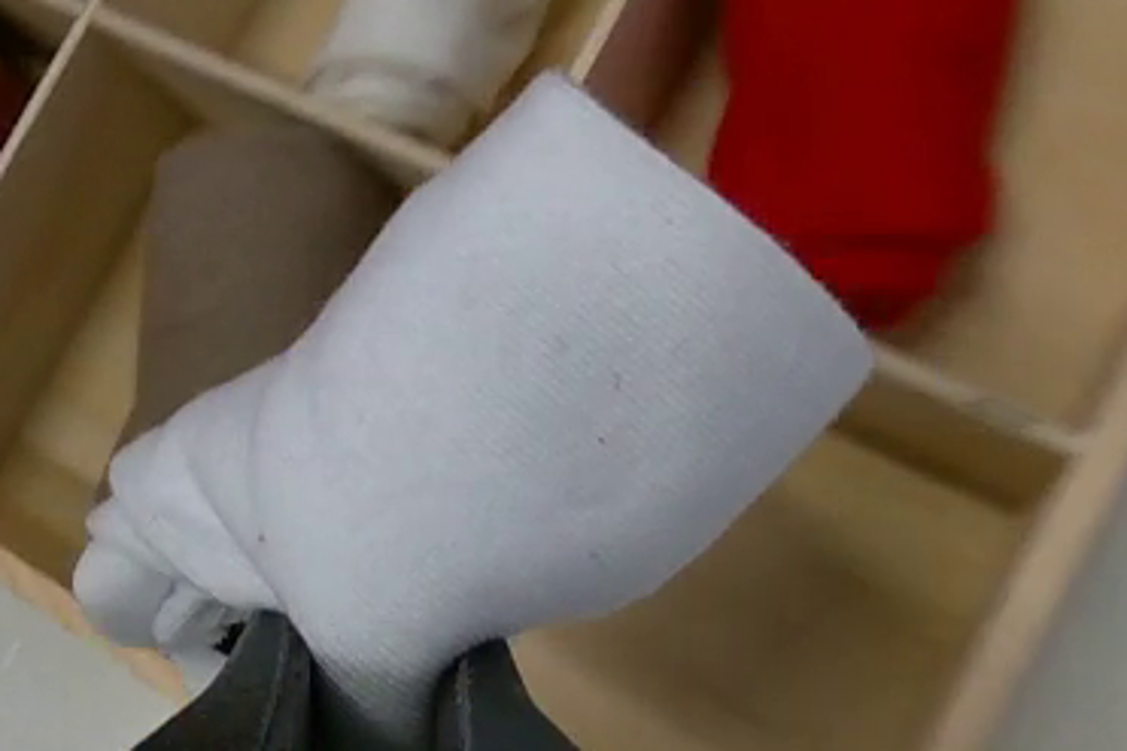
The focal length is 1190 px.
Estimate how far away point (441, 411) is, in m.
0.114
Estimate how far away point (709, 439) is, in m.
0.115
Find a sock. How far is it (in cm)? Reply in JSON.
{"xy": [566, 363], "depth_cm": 11.2}
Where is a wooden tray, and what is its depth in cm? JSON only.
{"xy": [797, 703], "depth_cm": 23.5}
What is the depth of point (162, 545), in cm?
14.0
